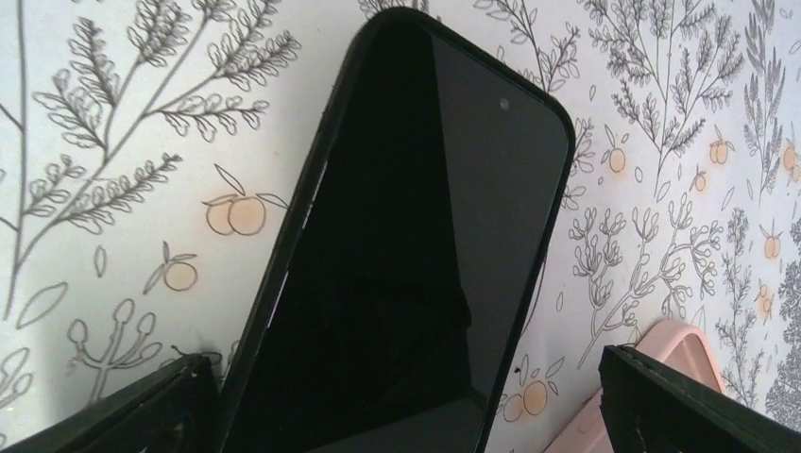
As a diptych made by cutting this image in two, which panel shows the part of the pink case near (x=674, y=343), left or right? right
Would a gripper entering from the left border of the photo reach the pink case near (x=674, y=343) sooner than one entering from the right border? no
